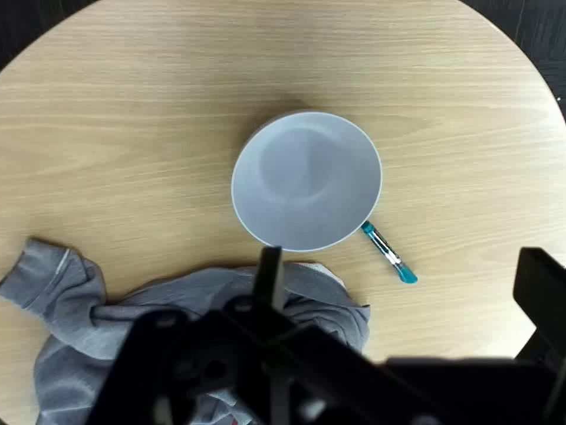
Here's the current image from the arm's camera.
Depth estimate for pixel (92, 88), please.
459 mm.
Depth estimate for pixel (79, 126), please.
475 mm.
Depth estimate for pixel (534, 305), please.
140 mm.
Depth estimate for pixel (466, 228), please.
621 mm.
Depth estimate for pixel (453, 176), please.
575 mm.
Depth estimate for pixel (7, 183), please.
492 mm.
